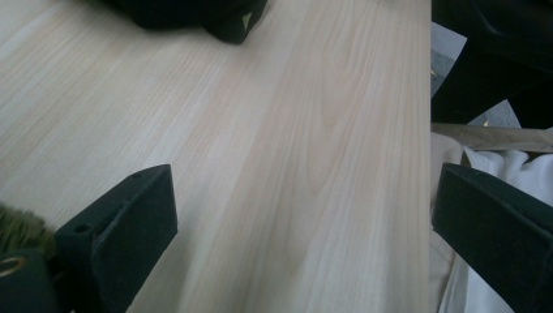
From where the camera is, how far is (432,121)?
0.398 m

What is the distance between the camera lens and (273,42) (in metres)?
0.183

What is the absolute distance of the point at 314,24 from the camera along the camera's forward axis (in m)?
0.205

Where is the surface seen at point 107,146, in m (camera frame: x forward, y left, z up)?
(0.124, 0.074, 0.004)

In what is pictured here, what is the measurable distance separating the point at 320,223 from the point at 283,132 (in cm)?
5.2

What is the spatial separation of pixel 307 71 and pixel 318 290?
12.7cm

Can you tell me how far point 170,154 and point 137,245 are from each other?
2.68 inches

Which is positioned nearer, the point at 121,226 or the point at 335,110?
the point at 121,226

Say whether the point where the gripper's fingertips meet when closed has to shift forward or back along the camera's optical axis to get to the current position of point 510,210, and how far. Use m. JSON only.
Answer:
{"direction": "back", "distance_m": 0.046}

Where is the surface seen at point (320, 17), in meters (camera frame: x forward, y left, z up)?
(0.210, -0.034, 0.104)

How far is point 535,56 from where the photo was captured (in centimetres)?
25.9

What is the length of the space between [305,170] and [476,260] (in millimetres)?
86

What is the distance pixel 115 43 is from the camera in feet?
0.482

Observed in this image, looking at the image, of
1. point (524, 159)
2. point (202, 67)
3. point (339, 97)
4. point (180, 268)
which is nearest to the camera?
point (180, 268)

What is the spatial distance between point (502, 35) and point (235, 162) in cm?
26.1

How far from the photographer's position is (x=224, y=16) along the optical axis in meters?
0.155

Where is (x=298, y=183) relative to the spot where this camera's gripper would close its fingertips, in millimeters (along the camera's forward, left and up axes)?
(32, -1, -7)

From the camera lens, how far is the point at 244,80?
0.163 metres

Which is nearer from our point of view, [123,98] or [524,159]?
[123,98]

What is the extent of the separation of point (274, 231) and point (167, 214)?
0.060 m

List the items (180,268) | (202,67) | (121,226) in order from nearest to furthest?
(121,226), (180,268), (202,67)

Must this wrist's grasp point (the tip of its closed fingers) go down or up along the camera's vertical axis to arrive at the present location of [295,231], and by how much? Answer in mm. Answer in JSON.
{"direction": "down", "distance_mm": 29}

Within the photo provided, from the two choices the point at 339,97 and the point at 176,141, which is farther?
the point at 339,97

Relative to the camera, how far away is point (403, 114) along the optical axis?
0.631ft

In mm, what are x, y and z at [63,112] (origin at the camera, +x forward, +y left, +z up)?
(124, 94, 19)

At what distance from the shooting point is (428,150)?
0.185 m

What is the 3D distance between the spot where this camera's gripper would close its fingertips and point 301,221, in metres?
0.035
